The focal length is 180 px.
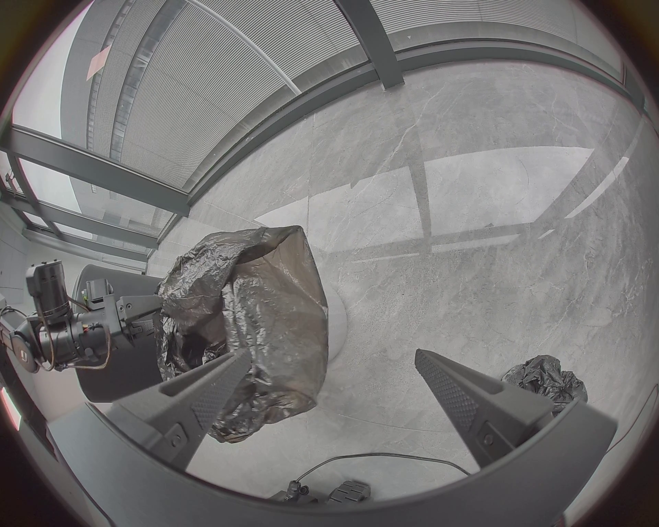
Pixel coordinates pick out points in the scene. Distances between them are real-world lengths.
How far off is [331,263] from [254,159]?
63.4 centimetres

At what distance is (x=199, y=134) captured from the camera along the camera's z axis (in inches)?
24.28

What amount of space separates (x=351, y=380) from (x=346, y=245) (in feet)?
0.884

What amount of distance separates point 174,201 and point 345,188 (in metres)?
1.332

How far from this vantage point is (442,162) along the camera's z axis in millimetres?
282

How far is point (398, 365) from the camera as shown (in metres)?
0.269

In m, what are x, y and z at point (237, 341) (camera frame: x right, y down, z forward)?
(-0.065, 0.055, 0.111)

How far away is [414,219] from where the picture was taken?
300 millimetres

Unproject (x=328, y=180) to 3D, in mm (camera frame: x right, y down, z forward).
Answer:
(0, -211, 420)

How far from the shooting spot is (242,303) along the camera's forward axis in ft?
0.387

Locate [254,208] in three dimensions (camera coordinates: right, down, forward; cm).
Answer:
(-25.7, -19.6, 57.4)

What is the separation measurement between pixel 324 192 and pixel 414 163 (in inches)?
8.47

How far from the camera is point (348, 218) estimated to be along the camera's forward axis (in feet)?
1.221

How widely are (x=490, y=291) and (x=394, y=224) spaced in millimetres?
201

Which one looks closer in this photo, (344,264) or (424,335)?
(424,335)

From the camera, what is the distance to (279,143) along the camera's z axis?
0.593 metres

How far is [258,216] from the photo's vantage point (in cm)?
54.9

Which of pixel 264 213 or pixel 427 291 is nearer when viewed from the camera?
pixel 427 291

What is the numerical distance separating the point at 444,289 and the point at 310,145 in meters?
0.534

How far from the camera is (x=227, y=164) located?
29.95 inches

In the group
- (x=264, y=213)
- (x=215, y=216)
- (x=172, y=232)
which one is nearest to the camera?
(x=264, y=213)

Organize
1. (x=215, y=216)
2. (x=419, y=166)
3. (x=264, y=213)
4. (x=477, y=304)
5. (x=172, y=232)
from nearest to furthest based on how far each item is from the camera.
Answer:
(x=477, y=304), (x=419, y=166), (x=264, y=213), (x=215, y=216), (x=172, y=232)

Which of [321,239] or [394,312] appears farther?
[321,239]
